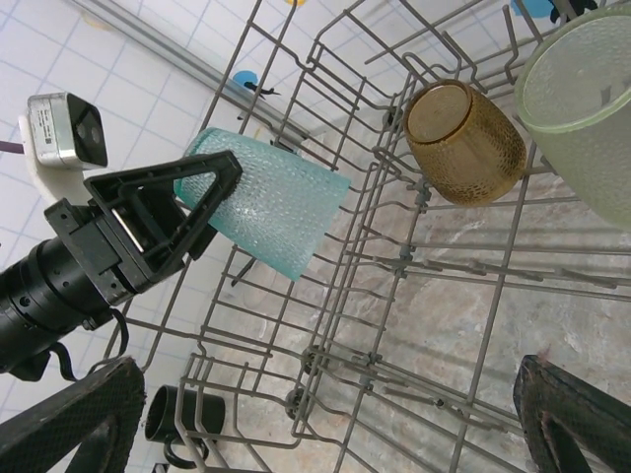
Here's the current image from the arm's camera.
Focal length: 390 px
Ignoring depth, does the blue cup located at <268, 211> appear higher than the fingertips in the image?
Yes.
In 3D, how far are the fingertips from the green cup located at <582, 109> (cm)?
15.6 centimetres.
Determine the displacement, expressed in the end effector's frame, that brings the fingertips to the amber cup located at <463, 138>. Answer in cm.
8.8 centimetres to the right; 2.2 centimetres up; 18.0 centimetres forward.
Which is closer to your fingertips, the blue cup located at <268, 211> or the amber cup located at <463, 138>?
The blue cup.
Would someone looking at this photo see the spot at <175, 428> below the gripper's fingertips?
Yes.
